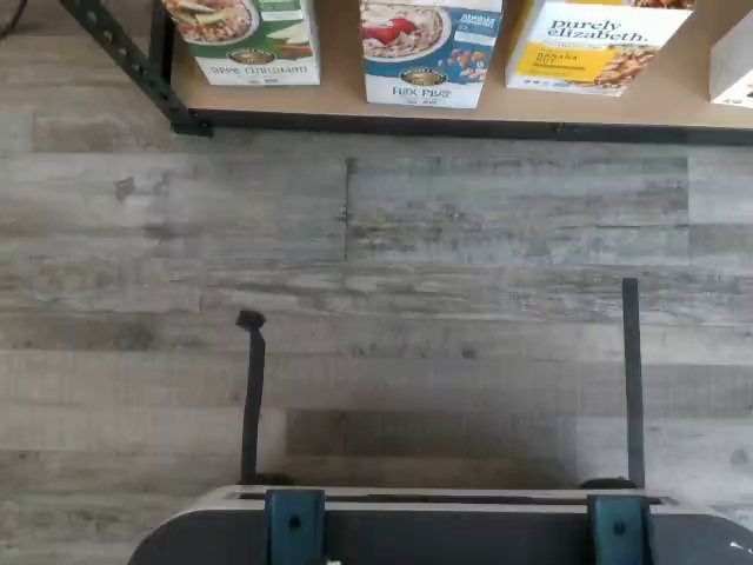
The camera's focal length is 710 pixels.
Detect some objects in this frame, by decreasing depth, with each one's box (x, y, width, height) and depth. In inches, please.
- green oatmeal box: [162, 0, 158, 86]; 27.8 in
- white and yellow granola box: [506, 0, 188, 97]; 27.3 in
- blue oatmeal box: [360, 0, 142, 108]; 27.1 in

